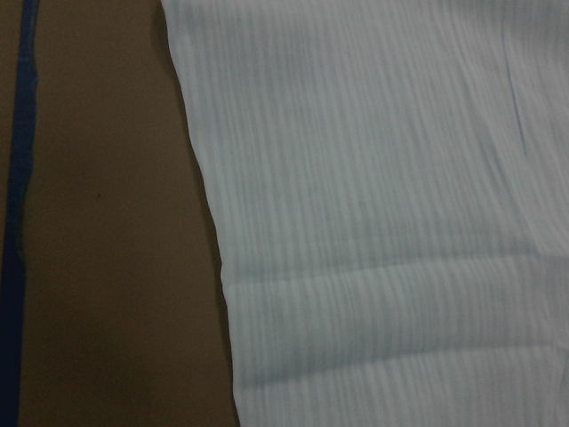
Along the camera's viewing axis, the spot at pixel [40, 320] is 17 cm out.
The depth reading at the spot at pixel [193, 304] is 17 cm.
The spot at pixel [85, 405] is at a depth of 16 cm.
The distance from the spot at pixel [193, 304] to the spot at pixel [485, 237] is 14 cm.
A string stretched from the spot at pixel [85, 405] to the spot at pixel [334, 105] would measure 17 cm.
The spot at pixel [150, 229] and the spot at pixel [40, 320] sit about 6 cm from each other.
